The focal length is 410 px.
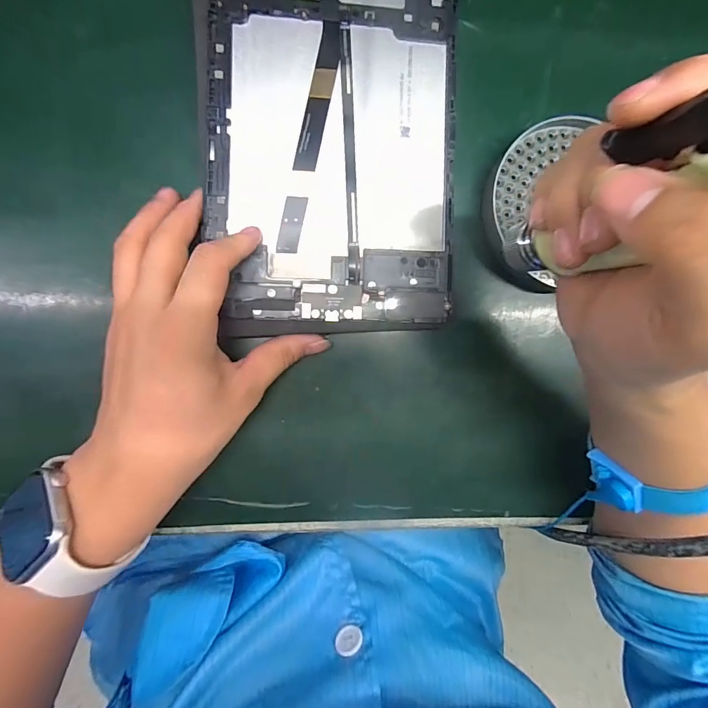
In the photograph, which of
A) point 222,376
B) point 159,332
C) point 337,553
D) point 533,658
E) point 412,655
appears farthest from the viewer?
point 533,658

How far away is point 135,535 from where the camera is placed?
222 millimetres

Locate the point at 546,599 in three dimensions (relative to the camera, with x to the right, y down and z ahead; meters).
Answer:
(0.230, 0.289, 0.503)

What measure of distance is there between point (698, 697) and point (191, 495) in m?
0.313

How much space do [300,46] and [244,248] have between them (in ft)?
0.427

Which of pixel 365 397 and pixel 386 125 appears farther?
pixel 365 397

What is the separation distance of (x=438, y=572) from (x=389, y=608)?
9.3 cm

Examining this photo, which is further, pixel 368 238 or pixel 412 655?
pixel 412 655

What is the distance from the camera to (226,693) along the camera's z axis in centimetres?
29.5

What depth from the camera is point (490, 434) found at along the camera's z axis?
11.72 inches

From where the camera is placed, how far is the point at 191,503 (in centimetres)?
27.1

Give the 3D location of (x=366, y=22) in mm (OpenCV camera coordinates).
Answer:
(8, -203, 238)

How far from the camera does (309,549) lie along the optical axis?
0.347 metres

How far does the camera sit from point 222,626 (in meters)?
0.298

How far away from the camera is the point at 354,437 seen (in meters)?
0.286

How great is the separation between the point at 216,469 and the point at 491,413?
194 millimetres

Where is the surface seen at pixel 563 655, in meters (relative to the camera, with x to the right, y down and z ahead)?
(0.235, 0.334, 0.478)

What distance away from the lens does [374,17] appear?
0.238m

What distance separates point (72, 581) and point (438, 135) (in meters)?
0.315

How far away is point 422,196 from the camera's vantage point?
0.250 meters

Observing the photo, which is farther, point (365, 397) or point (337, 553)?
point (337, 553)

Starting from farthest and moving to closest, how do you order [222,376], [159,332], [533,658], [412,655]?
1. [533,658]
2. [412,655]
3. [222,376]
4. [159,332]

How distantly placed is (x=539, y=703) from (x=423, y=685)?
9.6 cm
